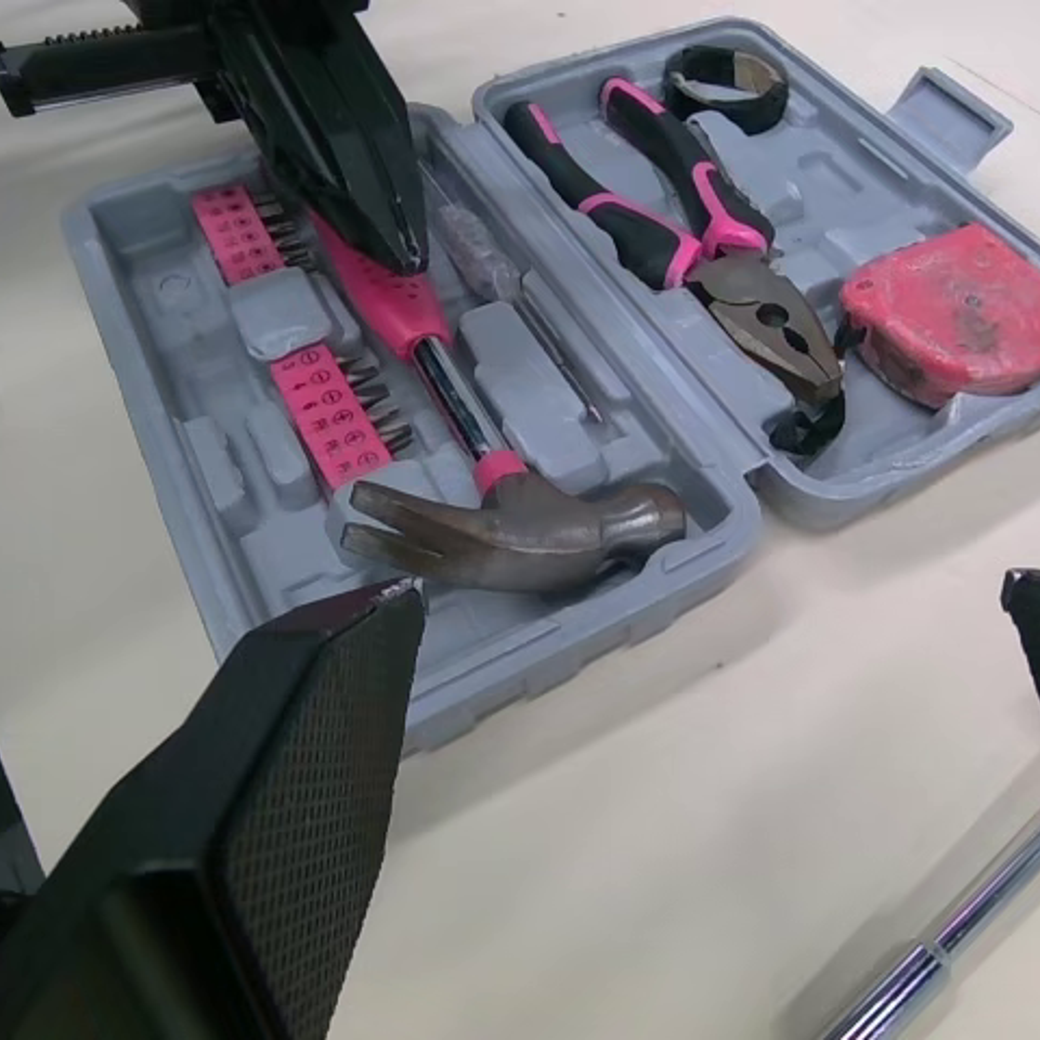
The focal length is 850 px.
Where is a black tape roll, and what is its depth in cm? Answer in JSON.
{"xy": [720, 66], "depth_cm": 31.6}
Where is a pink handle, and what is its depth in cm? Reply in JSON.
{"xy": [401, 308], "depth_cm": 22.7}
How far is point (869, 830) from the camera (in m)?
0.174
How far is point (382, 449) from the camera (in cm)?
20.9
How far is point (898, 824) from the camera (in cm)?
17.5
